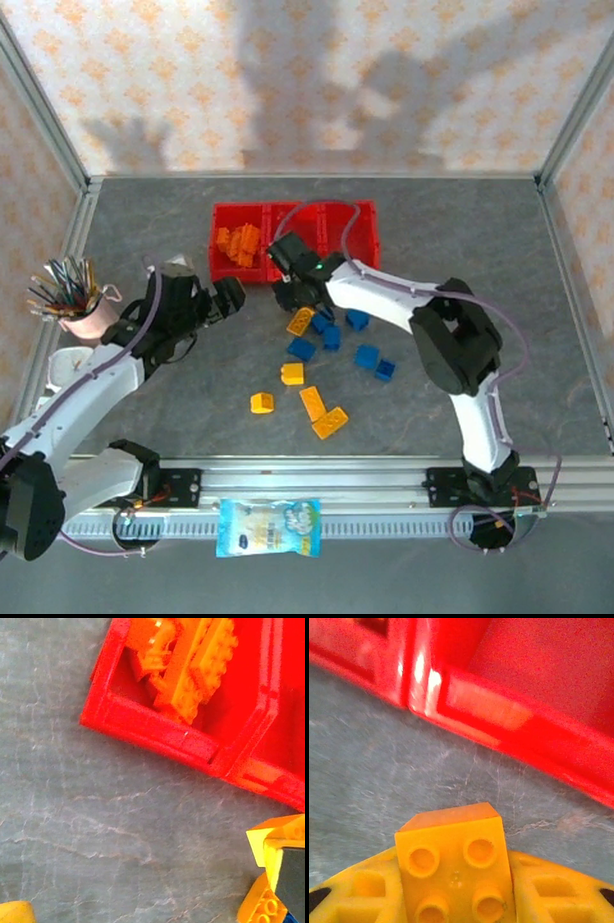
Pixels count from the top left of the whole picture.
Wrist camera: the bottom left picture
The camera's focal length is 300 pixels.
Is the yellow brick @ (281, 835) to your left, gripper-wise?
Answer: No
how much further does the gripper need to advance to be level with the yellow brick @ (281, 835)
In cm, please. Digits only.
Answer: 13.3
